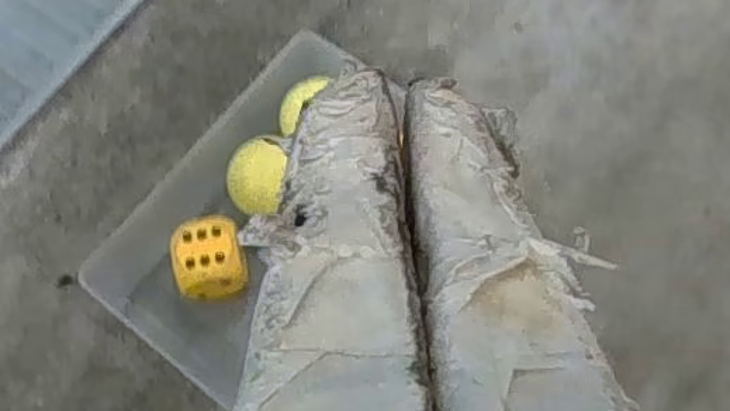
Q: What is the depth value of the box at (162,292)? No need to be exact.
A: 28 inches
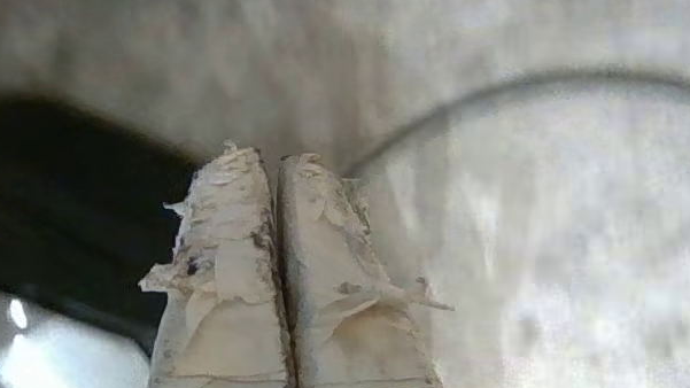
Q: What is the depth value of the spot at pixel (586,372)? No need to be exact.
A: 27 inches
